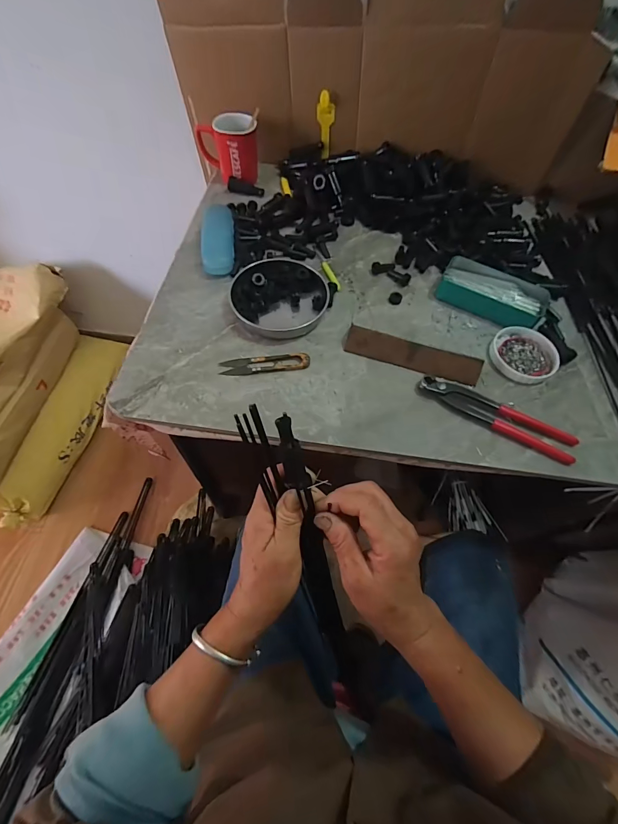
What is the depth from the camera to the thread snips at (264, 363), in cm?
47.0
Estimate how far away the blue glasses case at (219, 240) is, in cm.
57.1
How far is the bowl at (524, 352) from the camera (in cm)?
51.0
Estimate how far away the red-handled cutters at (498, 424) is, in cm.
44.6
